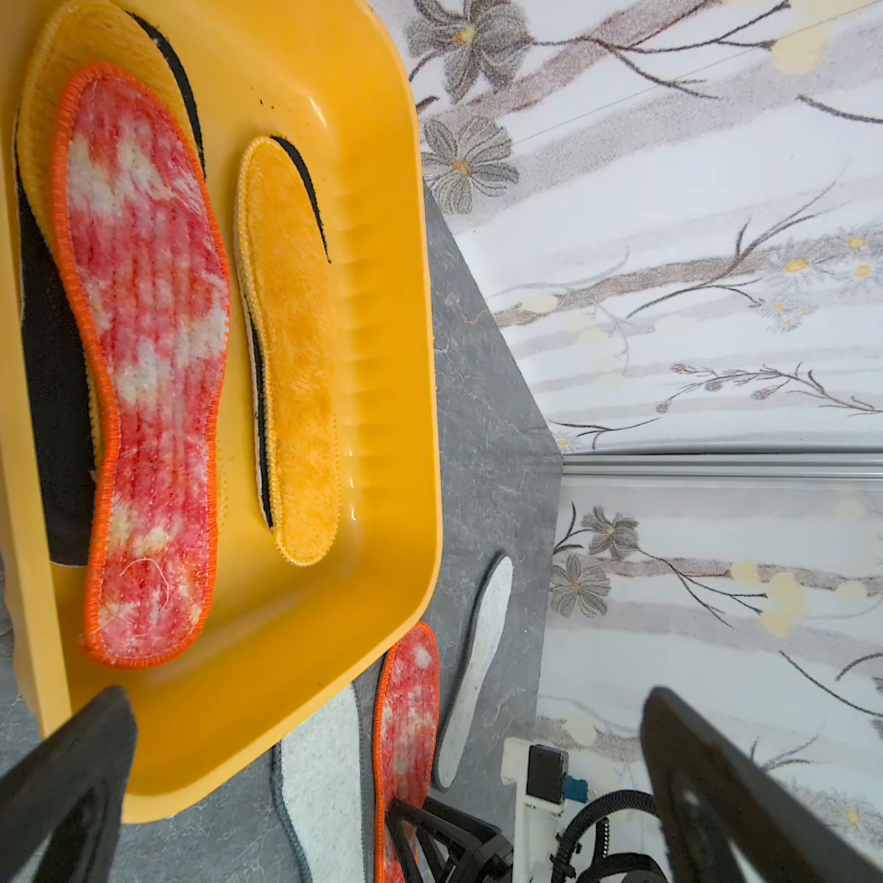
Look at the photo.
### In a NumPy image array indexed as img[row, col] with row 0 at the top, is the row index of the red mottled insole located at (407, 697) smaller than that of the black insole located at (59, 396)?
no

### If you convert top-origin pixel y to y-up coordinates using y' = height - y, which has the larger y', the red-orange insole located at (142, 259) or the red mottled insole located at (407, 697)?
the red-orange insole

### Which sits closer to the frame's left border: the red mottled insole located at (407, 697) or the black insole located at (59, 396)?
the black insole

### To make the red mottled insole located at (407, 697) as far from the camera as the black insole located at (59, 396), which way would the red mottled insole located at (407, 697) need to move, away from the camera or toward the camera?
toward the camera

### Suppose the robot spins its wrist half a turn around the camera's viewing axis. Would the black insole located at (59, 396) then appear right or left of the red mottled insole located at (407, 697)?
right

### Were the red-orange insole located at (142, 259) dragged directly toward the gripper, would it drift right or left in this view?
right

